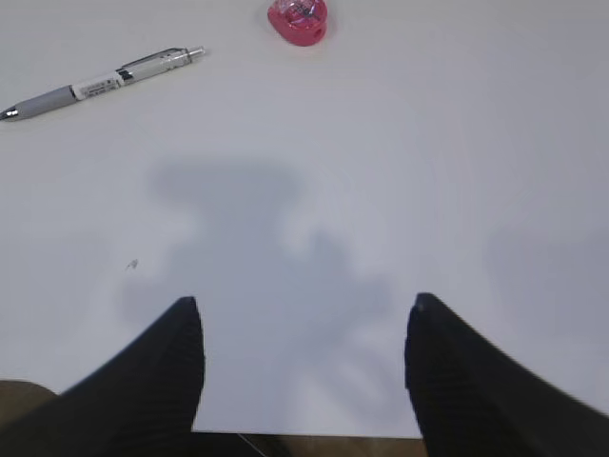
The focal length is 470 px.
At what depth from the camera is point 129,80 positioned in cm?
33.2

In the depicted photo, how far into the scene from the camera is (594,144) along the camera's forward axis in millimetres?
323

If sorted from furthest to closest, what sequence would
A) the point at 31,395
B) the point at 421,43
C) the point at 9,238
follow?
the point at 421,43
the point at 9,238
the point at 31,395

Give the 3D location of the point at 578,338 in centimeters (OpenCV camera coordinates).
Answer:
(16.6, 7.8, 28.8)

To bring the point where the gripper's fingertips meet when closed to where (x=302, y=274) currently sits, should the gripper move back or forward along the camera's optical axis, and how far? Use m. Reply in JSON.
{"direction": "forward", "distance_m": 0.179}

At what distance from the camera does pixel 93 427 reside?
0.216 feet

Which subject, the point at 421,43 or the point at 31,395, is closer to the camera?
the point at 31,395

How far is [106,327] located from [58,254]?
0.192 ft

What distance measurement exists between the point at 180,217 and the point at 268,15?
0.16 meters

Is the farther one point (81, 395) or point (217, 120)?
point (217, 120)

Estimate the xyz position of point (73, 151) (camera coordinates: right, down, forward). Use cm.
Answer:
(-16.0, -4.0, 32.4)

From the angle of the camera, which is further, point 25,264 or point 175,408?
point 25,264

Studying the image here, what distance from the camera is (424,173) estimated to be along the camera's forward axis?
0.32 metres

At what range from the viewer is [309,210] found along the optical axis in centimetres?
31.1

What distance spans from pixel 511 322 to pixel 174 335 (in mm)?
253

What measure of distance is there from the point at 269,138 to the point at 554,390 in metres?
0.27

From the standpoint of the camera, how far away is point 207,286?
0.979 ft

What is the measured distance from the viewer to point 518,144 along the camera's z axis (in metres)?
0.32

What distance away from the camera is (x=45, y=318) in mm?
294

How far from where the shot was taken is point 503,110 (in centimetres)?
33.0

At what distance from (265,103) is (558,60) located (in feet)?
0.70

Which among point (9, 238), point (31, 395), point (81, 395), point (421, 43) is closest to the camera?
point (81, 395)

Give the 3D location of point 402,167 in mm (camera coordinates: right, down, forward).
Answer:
(65, -30, 319)

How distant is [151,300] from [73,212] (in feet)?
0.27

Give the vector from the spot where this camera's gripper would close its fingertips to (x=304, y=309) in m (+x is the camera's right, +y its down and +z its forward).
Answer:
(0.000, 0.037, 0.173)

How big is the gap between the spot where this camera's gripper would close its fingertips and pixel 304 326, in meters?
0.18

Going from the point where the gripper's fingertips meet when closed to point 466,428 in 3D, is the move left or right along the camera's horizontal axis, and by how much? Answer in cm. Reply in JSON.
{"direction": "right", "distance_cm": 2.9}
